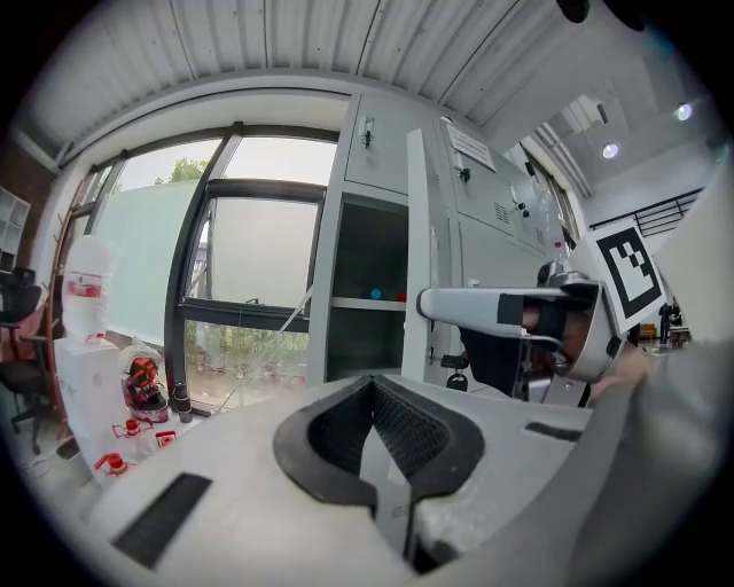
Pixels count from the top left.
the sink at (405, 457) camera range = No sink visible.
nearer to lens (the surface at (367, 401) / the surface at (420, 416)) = The surface at (420, 416).
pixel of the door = (415, 265)
